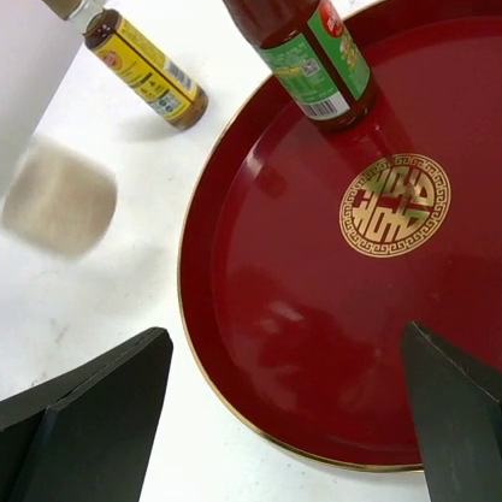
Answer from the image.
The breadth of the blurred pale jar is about 6.1 centimeters.
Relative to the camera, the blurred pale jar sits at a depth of 27.8 centimeters.
